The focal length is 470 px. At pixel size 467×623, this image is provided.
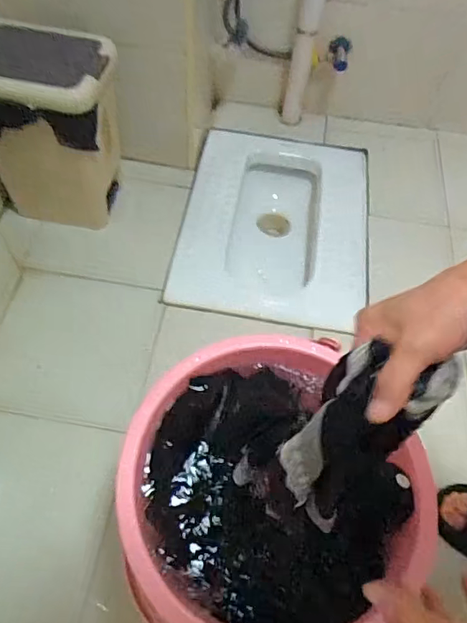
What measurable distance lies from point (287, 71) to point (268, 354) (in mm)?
951

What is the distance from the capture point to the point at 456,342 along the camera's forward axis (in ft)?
0.933

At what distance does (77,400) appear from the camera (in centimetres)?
83.9

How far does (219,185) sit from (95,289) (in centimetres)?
41.2

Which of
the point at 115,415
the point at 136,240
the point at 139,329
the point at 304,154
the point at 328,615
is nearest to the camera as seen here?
the point at 328,615

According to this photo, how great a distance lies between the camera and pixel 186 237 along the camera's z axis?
107.1 centimetres

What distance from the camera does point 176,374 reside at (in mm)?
555

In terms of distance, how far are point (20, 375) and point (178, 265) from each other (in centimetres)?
38.5

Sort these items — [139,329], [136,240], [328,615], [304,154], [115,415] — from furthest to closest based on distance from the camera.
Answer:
[304,154]
[136,240]
[139,329]
[115,415]
[328,615]

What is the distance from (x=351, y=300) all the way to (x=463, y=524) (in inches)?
18.78

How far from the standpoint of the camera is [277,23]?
1168 mm

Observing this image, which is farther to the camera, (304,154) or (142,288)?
(304,154)

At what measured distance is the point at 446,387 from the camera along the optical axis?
29.6 centimetres

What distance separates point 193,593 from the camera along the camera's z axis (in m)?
0.455

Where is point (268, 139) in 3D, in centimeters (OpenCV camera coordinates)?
(9.2, -45.4, 123.2)

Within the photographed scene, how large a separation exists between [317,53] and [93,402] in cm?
96.1

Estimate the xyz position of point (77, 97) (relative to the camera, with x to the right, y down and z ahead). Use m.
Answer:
(-0.267, -0.366, 0.793)

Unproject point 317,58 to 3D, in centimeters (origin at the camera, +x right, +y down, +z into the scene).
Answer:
(20.5, -62.3, 115.0)

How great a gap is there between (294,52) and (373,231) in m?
0.487

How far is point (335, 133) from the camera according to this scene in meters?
1.256

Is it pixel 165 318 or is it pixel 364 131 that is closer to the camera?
pixel 165 318

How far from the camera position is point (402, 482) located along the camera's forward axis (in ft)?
1.671

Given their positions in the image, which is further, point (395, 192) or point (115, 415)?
point (395, 192)
